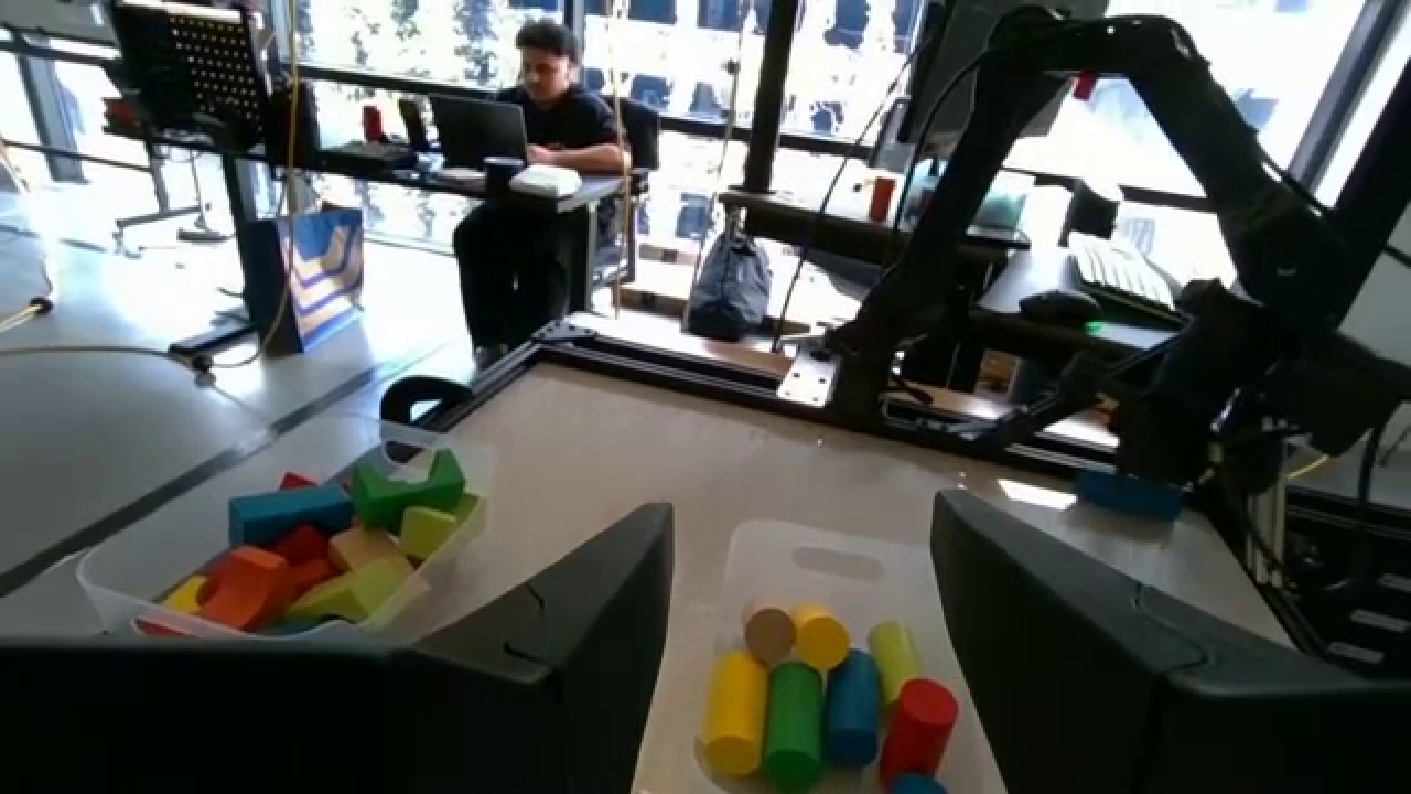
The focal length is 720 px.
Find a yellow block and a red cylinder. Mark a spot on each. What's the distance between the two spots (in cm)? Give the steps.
Yellow block: pixel (733, 726), depth ≈ 36.6 cm
Red cylinder: pixel (929, 709), depth ≈ 35.1 cm
Offset across the image ≈ 9.8 cm
Depth offset = 36.6 − 35.1 = 1.5 cm
Total distance = √(offset across the image² + depth offset²) = √(9.8² + 1.5²) = 9.9 cm
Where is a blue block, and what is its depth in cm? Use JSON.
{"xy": [267, 514], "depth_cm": 40.9}
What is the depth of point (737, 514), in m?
0.598
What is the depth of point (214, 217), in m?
3.603
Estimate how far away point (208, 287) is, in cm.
321.5
